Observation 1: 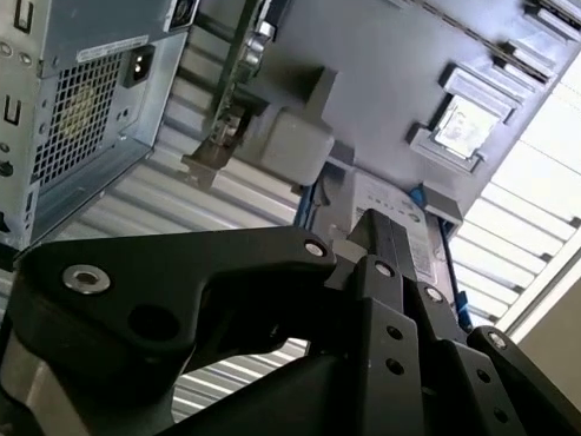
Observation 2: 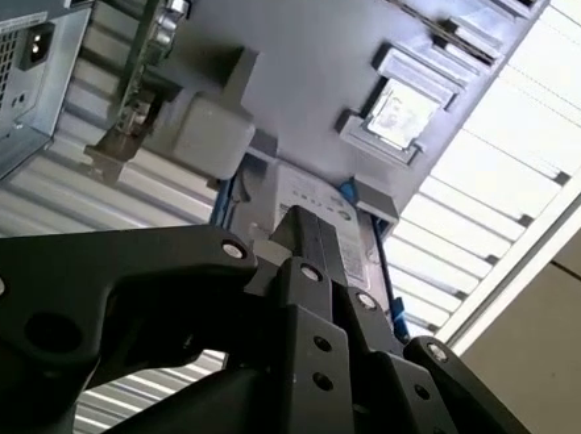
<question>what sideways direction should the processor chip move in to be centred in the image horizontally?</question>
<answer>Left.</answer>
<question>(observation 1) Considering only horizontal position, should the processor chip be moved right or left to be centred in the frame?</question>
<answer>Left.</answer>
